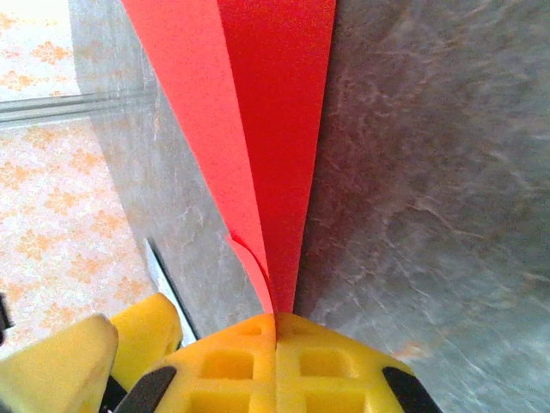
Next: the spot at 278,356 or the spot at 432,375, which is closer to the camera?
spot at 278,356
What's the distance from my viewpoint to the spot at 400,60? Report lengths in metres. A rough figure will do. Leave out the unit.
0.10
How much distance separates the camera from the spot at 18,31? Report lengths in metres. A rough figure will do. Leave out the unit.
0.51
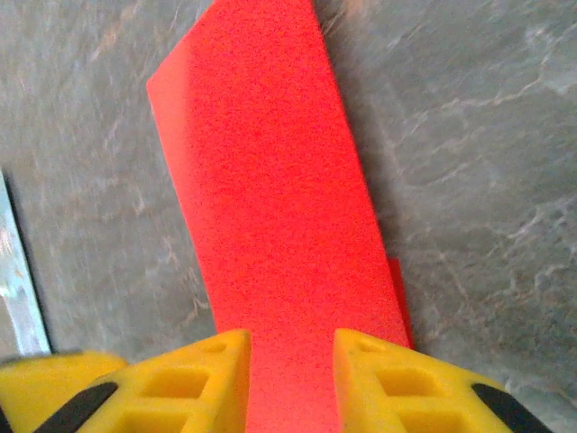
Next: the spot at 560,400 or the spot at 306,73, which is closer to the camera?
spot at 560,400
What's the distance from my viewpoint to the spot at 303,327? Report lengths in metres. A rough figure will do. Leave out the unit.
0.13
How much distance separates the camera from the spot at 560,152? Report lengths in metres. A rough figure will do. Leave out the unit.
0.08
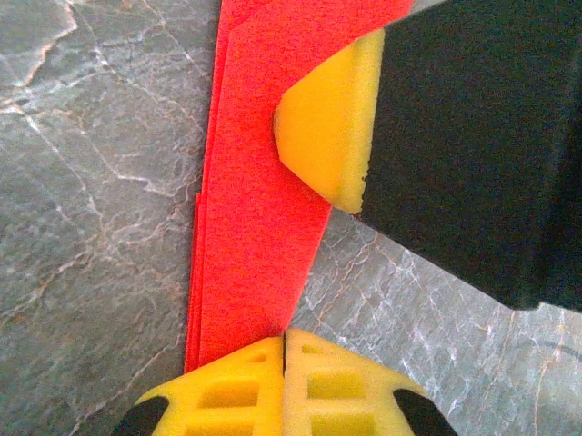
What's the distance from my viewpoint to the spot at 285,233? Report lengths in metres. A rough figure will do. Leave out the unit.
0.10
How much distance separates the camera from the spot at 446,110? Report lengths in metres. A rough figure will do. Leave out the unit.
0.06
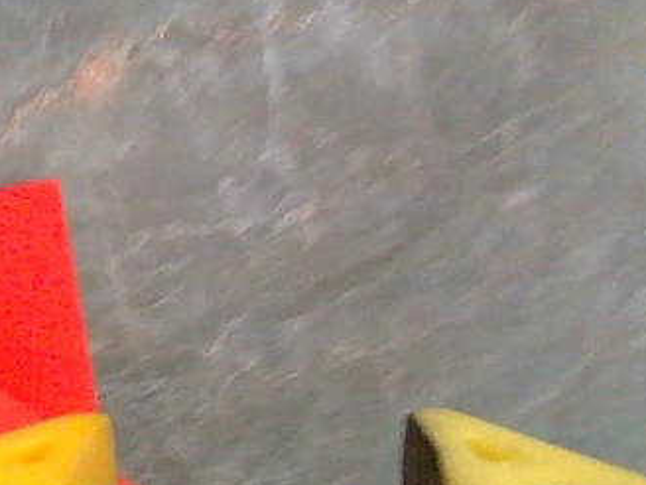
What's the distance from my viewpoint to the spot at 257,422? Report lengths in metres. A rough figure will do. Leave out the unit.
0.24
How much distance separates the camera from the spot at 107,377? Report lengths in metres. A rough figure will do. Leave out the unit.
0.20
